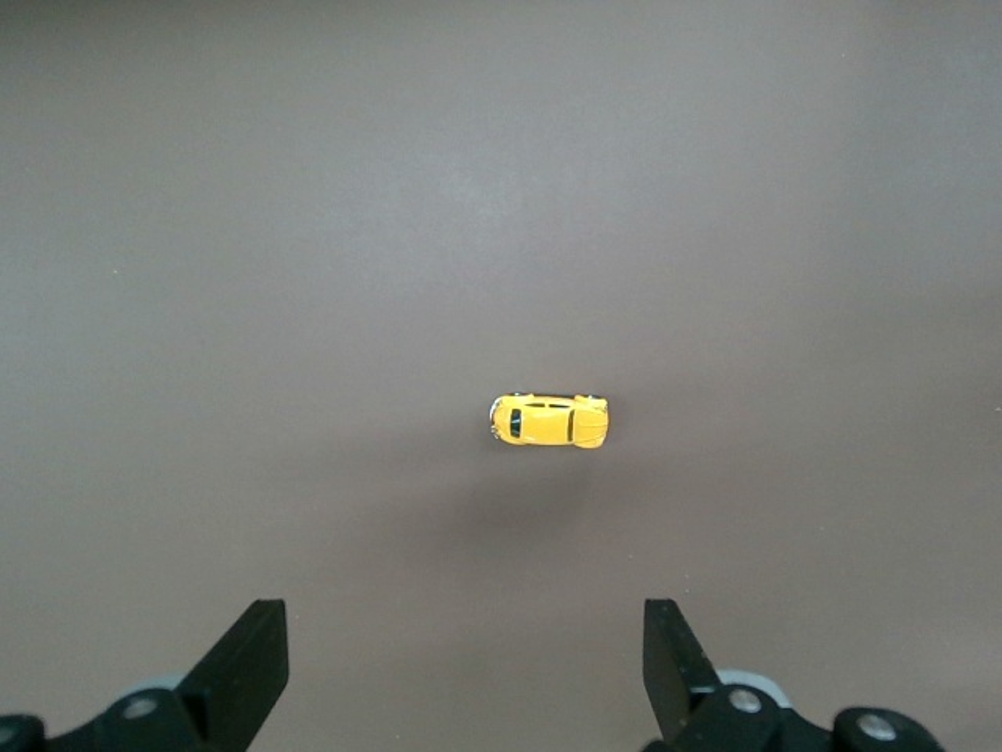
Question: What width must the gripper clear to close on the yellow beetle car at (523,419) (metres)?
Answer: Approx. 0.043 metres

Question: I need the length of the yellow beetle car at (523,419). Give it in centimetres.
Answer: Approx. 10.8 centimetres

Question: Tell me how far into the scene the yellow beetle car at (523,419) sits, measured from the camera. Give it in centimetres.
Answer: Approx. 55.0 centimetres

